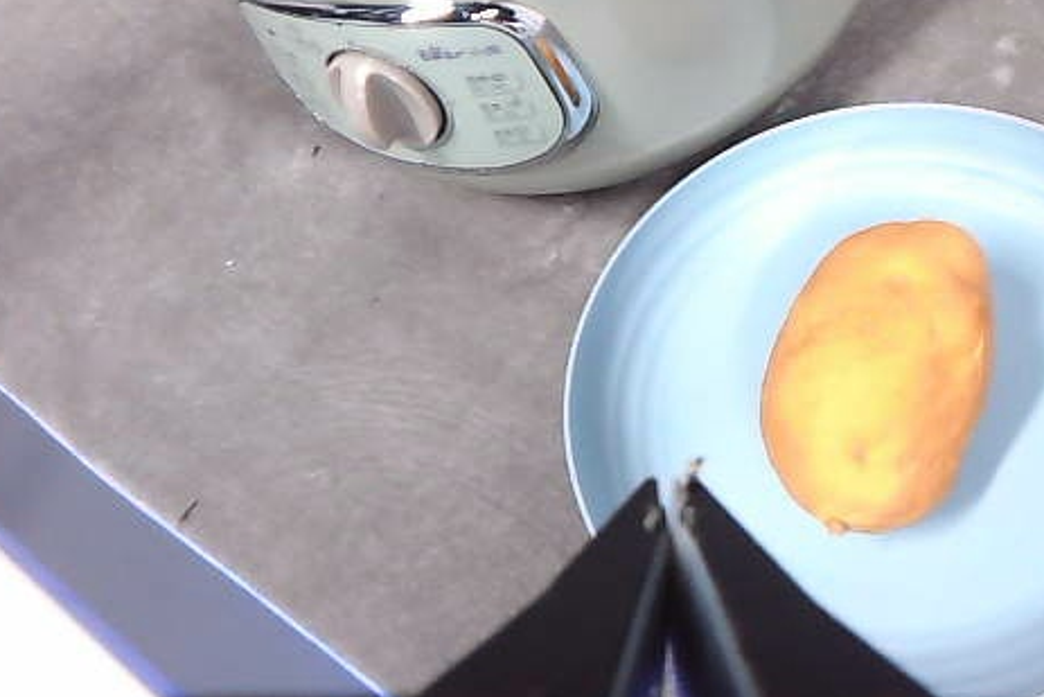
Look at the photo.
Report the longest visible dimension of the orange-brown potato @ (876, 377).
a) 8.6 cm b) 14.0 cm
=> a) 8.6 cm
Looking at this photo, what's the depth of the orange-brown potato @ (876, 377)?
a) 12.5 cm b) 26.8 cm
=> b) 26.8 cm
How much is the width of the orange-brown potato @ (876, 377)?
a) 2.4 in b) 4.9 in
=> a) 2.4 in
